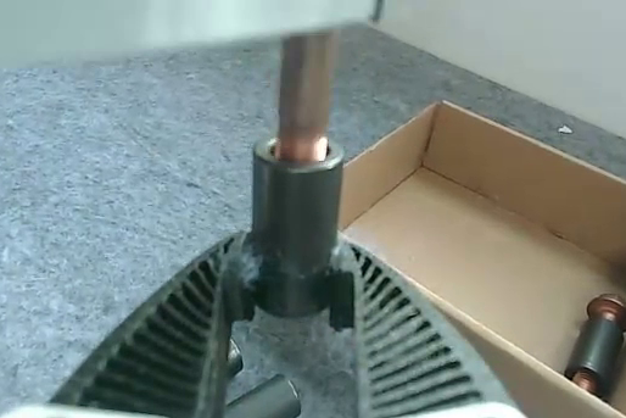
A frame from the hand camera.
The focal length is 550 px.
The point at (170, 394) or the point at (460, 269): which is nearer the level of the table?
the point at (460, 269)
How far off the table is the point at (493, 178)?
1.9 centimetres
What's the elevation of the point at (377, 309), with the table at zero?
13.6 centimetres
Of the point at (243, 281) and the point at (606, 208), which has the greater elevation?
the point at (243, 281)
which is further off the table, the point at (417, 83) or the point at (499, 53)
the point at (499, 53)
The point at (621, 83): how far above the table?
4.0 centimetres
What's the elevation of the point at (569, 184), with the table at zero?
3.8 centimetres
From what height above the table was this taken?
21.5 centimetres
